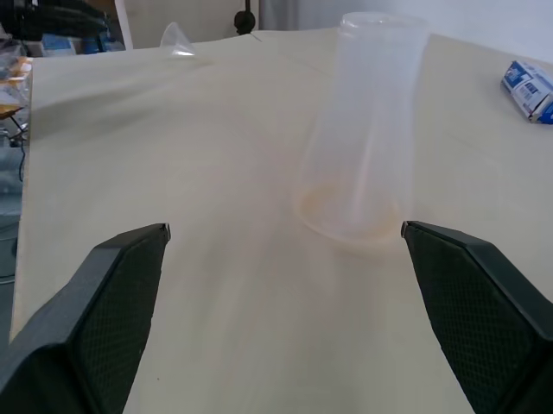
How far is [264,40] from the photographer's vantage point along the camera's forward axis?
71.1 cm

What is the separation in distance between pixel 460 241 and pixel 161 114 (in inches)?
15.46

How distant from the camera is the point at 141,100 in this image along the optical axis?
0.439 m

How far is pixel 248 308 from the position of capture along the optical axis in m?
0.196

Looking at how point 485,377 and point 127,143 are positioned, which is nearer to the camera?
point 485,377

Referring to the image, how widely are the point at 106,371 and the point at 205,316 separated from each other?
132 millimetres

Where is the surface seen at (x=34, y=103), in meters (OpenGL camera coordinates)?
(-0.300, 0.131, -0.426)

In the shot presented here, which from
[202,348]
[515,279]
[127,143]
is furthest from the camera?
[127,143]

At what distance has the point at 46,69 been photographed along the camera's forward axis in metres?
0.538

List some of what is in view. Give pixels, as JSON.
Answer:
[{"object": "funnel", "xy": [176, 38]}]

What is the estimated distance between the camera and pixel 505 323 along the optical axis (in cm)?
6.1

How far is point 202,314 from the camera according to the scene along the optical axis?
19.2 cm

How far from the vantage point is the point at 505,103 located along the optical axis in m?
0.451

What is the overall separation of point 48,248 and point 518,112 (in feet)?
1.743

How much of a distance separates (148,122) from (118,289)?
35.9 centimetres

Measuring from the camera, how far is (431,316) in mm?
86

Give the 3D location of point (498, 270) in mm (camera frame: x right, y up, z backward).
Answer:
(45, -13, -67)

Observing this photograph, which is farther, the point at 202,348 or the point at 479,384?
the point at 202,348
